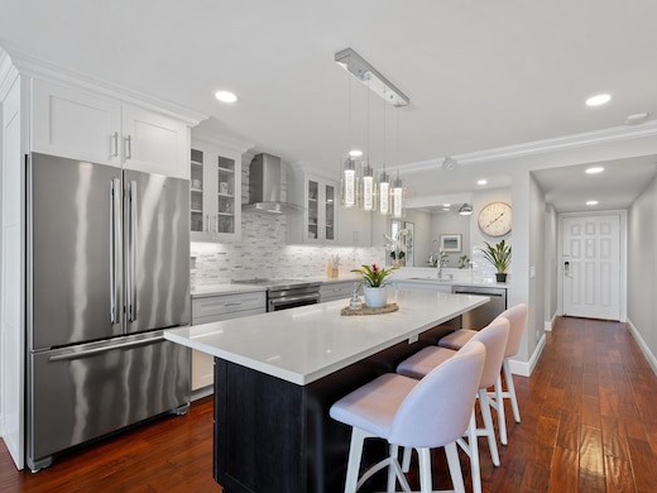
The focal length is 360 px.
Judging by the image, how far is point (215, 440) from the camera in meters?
1.81

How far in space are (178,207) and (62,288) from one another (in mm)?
918

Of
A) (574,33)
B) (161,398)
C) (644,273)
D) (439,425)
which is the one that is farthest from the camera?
(644,273)

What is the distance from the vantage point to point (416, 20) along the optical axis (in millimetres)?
1747

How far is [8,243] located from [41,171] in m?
0.64

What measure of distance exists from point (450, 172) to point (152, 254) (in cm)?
329

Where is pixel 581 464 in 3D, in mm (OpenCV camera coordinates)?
(1539, 1321, 2053)

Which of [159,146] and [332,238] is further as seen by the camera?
[332,238]

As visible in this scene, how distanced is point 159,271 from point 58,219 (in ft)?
2.27

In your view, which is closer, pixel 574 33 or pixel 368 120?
pixel 574 33

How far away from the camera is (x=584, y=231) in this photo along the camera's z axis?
673 centimetres

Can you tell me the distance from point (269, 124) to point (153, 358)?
214 centimetres

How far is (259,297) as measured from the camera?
358 centimetres

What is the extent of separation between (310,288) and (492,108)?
258 centimetres

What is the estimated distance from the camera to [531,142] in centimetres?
349

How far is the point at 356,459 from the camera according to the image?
4.83ft

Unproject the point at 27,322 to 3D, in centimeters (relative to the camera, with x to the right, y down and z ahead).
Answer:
(-177, 45, 224)

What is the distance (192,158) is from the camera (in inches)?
138

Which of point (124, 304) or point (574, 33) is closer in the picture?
point (574, 33)

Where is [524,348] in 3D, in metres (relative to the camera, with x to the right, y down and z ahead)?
(2.09, 1.08, 3.64)

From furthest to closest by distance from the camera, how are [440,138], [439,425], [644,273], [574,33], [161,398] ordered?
1. [644,273]
2. [440,138]
3. [161,398]
4. [574,33]
5. [439,425]

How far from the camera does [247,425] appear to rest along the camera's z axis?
163 centimetres

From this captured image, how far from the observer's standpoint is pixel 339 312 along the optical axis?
239 cm
